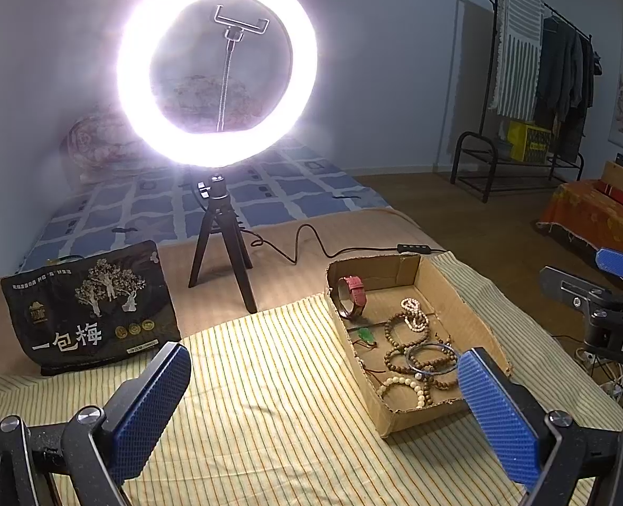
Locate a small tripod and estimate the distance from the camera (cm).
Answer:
(234,250), 46.0 cm

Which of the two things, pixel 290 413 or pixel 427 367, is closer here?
pixel 290 413

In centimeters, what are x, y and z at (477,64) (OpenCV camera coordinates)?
(117.1, -134.7, 181.2)

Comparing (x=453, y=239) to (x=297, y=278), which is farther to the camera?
(x=453, y=239)

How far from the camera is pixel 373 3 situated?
1.434 m

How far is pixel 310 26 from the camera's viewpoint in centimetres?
35.2

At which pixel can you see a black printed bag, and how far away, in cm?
(93, 308), 33.8 cm

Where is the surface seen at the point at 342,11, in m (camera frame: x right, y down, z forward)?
(0.160, -1.325, 1.425)

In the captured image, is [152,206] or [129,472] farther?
[152,206]

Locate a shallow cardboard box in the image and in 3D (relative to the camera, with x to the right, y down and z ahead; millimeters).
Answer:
(476, 324), at (216, 93, 380)

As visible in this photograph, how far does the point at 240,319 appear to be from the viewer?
1.478ft

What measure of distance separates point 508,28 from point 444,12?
0.446 metres

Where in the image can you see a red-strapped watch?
(352, 294)

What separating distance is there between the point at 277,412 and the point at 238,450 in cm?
6.3

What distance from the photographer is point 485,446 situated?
0.918 feet

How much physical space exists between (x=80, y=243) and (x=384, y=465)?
0.771 meters

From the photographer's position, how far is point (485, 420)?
0.079 m

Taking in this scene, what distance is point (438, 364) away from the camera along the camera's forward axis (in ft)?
1.225

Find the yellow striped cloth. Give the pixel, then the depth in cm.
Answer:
(268, 397), 34.6 cm

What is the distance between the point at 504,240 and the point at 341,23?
56.30 inches

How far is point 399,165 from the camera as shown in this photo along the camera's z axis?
2.077 metres

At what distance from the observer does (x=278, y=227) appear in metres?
0.697
